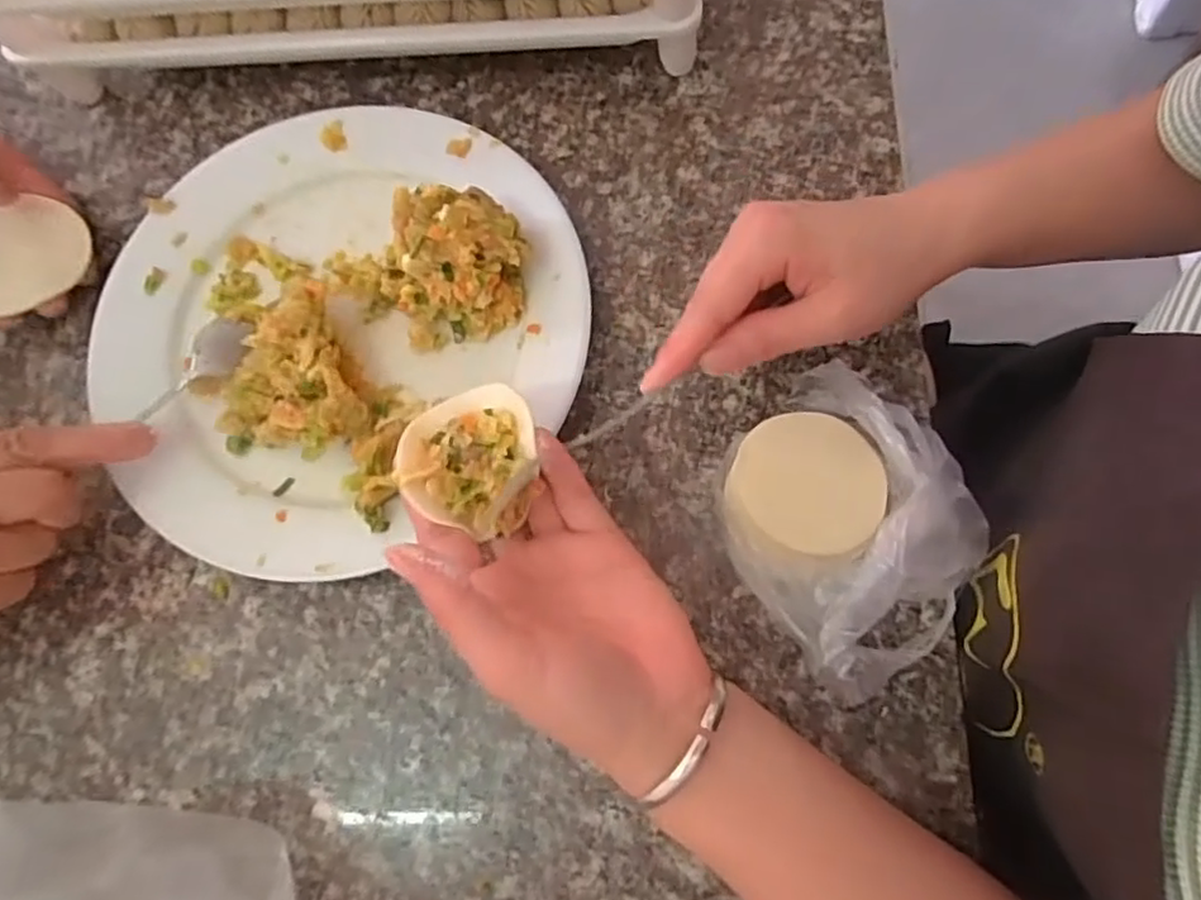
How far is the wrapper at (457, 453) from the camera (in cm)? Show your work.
Opposite edges: (487, 384), (487, 543)
Physical span ≈ 6.5 cm
Apparent span = 543 - 384 = 159 px
Focal length ≈ 760 px
Depth = focal length · physical span / apparent span = 760 · 6.5 / 159 = 31.1 cm
